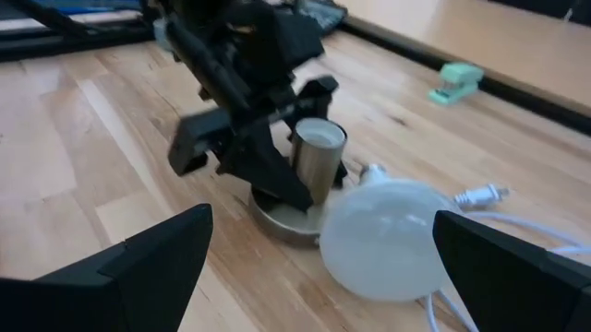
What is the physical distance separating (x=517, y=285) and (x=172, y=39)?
27.7 cm

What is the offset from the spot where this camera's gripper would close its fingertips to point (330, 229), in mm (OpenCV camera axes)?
(11, 24, 93)

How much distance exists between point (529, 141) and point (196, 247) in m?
0.48

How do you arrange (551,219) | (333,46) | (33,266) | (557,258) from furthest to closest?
1. (333,46)
2. (551,219)
3. (33,266)
4. (557,258)

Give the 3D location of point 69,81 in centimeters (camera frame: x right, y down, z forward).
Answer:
(-30.4, -11.2, 39.3)

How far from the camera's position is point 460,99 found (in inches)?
18.91

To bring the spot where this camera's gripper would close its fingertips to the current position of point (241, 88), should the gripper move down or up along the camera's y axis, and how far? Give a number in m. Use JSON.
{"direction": "up", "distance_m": 0.079}

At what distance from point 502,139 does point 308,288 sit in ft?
1.15

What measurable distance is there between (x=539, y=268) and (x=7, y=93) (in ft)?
1.68

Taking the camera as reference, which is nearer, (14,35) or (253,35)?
(253,35)

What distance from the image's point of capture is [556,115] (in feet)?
1.49

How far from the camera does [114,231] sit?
0.797 feet

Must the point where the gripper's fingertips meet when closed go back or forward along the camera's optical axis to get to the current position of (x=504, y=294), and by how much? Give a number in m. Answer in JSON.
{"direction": "back", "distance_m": 0.034}

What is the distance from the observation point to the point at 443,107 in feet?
1.49

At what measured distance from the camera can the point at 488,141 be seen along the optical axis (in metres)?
0.40

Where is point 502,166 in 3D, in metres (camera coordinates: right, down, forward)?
(0.250, 0.001, 0.364)

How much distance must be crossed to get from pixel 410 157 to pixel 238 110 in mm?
222

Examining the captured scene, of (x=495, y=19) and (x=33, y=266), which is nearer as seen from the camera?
(x=33, y=266)

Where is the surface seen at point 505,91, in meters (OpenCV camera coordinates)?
(0.342, -0.123, 0.490)

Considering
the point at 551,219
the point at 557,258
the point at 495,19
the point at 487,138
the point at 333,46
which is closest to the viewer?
the point at 557,258

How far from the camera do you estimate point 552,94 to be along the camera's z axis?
1.615 ft

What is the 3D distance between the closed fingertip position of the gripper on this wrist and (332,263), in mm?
108

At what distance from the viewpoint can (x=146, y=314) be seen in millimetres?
68

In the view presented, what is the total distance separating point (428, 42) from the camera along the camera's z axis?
0.62 meters

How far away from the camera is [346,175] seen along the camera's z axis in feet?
1.03

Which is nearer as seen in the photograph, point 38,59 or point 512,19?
point 38,59

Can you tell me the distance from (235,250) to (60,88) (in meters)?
0.33
